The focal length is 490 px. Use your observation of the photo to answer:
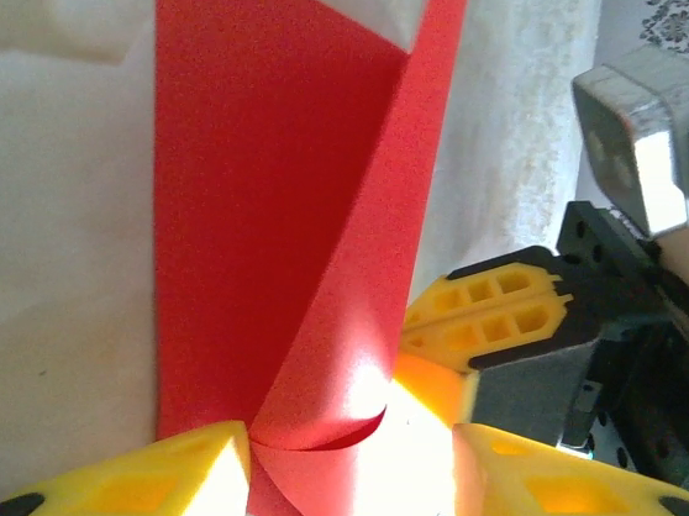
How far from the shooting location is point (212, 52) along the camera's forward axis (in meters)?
0.091

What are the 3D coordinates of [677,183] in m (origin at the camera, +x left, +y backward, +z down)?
(-0.084, -0.122, -0.019)

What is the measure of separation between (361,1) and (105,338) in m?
0.105

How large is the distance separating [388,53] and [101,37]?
3.43 inches

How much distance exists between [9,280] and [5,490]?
0.106 feet

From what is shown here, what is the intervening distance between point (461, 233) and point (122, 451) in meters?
0.182

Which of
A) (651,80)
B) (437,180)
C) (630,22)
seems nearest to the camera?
(651,80)

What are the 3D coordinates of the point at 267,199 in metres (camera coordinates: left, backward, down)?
(0.017, -0.109, -0.013)

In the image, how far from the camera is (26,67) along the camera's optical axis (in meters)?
0.065

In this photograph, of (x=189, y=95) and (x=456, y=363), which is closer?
(x=189, y=95)

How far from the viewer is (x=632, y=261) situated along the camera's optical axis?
0.162 meters

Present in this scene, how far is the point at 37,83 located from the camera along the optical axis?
67 millimetres

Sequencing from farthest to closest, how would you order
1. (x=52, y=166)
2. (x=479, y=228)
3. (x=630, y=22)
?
(x=630, y=22) → (x=479, y=228) → (x=52, y=166)

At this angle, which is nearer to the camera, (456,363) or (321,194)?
(321,194)

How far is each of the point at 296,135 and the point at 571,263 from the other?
11.5 centimetres

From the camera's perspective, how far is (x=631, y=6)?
1.771 ft

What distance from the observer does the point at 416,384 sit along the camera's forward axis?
166mm

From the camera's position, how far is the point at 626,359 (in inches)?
5.91

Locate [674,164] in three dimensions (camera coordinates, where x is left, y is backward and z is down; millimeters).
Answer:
(-82, -119, -23)

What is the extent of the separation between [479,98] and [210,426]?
7.58 inches

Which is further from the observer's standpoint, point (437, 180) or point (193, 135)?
point (437, 180)

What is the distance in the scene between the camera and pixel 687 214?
0.416ft

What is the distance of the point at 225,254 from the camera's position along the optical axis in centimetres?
10.2
